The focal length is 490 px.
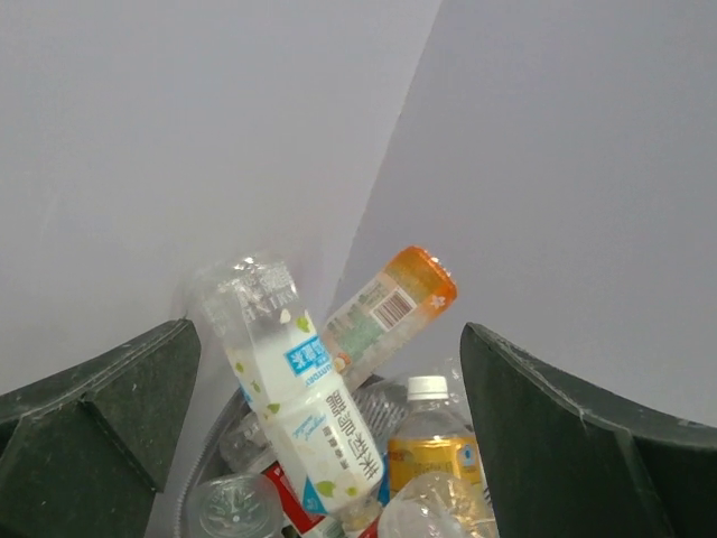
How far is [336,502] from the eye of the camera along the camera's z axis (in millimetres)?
300

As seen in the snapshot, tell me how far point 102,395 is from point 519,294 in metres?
0.542

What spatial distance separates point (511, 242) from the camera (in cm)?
56.4

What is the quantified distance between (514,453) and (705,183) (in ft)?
1.559

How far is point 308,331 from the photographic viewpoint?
1.040ft

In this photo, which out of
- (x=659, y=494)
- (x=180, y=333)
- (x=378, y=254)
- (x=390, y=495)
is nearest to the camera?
(x=659, y=494)

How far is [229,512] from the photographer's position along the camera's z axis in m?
0.300

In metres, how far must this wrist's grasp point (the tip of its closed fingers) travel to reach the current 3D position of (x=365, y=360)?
0.265

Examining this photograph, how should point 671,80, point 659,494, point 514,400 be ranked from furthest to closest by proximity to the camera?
point 671,80 > point 514,400 > point 659,494

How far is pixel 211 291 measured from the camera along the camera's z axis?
1.022 feet

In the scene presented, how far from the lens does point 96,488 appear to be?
3.51 inches

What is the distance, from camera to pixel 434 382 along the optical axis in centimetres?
35.5

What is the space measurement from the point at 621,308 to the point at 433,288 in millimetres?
250

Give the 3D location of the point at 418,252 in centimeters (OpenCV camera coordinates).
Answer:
(5.1, -1.4, 41.9)

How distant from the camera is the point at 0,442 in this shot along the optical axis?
2.53 inches

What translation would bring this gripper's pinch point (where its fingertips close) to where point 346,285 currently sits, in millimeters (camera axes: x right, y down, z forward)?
(-7, 5, 532)

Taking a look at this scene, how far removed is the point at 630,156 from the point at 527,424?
18.56 inches

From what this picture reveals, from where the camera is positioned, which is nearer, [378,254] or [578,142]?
[578,142]

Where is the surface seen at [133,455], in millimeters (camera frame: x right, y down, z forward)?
(-49, 41, 103)

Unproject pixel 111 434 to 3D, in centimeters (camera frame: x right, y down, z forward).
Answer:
(-4.9, 3.3, 9.4)

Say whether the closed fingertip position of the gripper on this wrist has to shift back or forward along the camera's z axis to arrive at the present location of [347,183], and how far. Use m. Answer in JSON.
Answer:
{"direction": "forward", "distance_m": 0.390}

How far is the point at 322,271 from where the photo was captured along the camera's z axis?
1.961ft

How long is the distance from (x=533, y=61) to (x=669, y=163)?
163 mm

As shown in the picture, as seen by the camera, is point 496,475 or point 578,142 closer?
point 496,475

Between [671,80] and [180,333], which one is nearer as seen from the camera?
[180,333]

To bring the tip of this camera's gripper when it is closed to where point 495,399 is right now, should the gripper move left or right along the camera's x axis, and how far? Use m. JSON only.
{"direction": "right", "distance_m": 0.041}

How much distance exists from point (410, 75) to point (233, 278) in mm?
359
